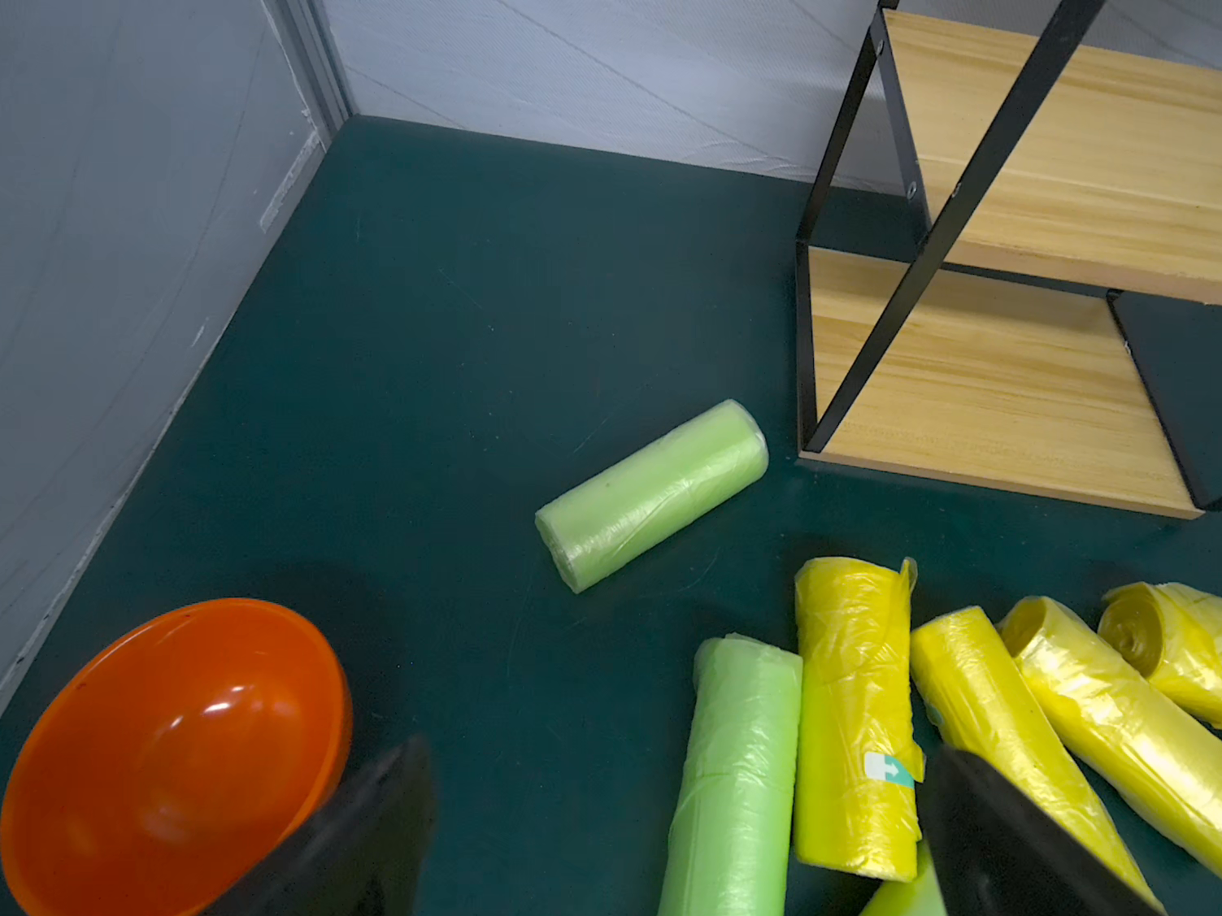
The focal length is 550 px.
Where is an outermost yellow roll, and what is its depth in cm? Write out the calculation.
Pixel: (862, 760)
Endpoints: (801, 719), (912, 719)
Span in pixels = 912 - 801 = 111 px
True span ≈ 5.1 cm
Distance = focal length * true span / span in pixels = 550 * 5.1 / 111 = 25.3 cm
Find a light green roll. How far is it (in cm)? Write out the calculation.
Pixel: (693, 469)
Endpoints: (552, 554), (759, 430)
Span in pixels = sqrt((759 - 552)^2 + (554 - 430)^2) = 241 px
True span ≈ 13.6 cm
Distance = focal length * true span / span in pixels = 550 * 13.6 / 241 = 31.0 cm
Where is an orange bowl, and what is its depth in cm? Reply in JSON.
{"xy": [184, 753], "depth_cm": 23.8}
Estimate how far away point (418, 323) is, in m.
0.394
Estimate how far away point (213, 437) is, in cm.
33.5
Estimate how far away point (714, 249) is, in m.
0.469
